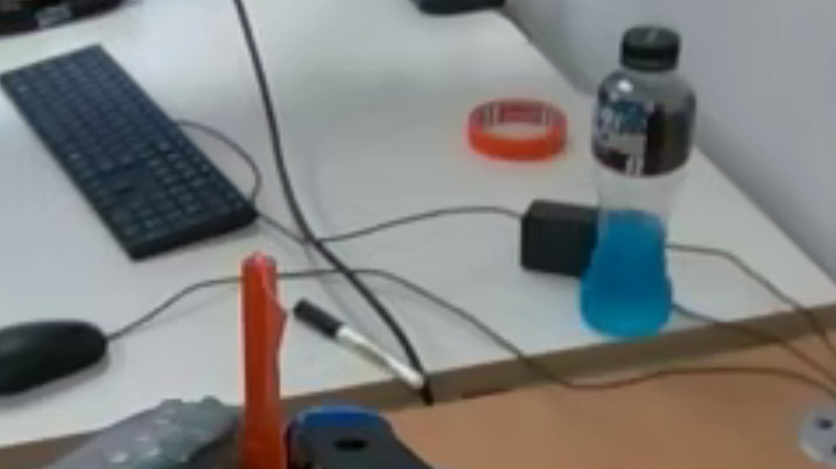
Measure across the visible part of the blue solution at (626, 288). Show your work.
Real size ≈ 9.4 cm
Edge pixels: (626, 211), (626, 337)
Size in pixels = 337 - 211 = 126 px
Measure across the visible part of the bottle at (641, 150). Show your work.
Real size ≈ 22.6 cm
Edge pixels: (621, 335), (655, 29)
Size in pixels = √((655 - 621)² + (335 - 29)²) = 308 px
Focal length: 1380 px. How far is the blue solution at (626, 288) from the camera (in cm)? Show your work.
Depth = focal length × real size / size in pixels = 1380 × 9.4 / 126 = 103.0 cm
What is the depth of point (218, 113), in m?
1.317
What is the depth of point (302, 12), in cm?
152.5
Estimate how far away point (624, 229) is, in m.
0.991
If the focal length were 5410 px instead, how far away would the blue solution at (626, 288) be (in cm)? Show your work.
Depth = focal length × real size / size in pixels = 5410 × 9.4 / 126 = 403.6 cm
